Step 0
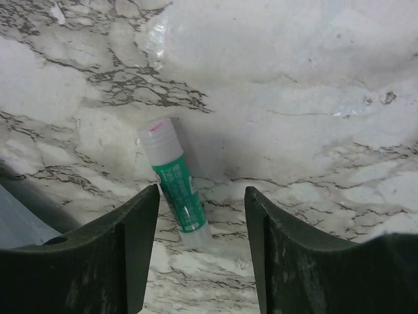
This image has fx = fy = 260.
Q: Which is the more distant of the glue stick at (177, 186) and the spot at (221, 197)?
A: spot at (221, 197)
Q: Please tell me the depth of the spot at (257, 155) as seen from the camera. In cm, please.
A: 15.9
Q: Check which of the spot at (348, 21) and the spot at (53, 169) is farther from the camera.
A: spot at (53, 169)
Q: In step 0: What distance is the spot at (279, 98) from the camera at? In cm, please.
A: 14.6
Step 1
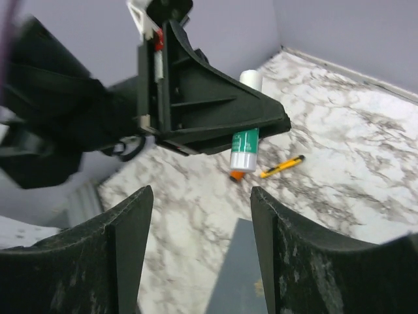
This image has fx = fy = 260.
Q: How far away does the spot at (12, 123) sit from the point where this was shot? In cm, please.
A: 26.0
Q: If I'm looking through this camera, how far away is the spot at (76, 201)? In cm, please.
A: 73.8
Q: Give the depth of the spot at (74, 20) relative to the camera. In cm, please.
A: 53.5
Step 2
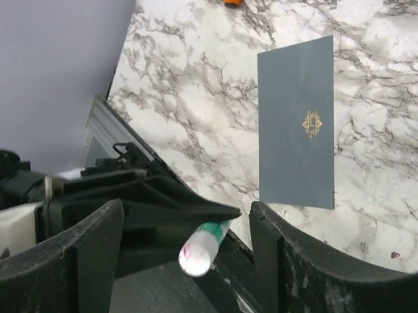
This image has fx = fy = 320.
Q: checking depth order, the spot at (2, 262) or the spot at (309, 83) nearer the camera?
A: spot at (2, 262)
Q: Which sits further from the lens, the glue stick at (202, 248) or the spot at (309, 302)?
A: glue stick at (202, 248)
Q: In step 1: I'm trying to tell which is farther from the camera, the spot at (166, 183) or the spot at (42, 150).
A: spot at (166, 183)
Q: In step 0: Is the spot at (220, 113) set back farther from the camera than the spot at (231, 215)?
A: nope
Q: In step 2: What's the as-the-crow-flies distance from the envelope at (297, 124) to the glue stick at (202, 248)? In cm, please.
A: 29.6
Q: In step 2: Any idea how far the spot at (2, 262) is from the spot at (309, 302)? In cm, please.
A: 7.6
